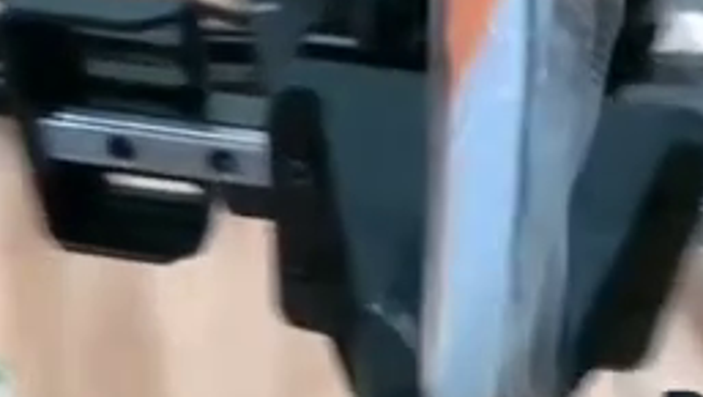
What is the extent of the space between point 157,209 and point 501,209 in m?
0.114

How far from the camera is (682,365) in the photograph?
0.428 meters

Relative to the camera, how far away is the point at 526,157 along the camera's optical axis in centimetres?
10.6

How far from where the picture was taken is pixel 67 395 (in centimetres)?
37.1

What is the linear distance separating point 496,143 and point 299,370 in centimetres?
30.8

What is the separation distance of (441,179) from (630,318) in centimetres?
6.7

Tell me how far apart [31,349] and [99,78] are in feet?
0.781

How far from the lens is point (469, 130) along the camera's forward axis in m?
0.102

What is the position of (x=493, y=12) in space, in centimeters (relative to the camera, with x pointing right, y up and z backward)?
(1.7, 2.1, -10.2)

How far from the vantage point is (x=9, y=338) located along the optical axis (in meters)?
0.391

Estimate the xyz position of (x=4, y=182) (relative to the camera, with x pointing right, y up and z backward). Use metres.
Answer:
(-0.172, 0.007, -0.471)

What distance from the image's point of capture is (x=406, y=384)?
0.119 meters

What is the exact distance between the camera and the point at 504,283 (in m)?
0.103

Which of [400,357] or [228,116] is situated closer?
[400,357]

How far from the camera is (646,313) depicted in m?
0.154

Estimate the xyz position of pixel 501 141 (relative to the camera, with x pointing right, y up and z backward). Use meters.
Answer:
(0.018, 0.007, -0.103)

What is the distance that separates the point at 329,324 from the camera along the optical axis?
0.169 m

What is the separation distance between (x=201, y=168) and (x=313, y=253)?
31 millimetres

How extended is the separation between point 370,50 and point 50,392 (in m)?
0.260
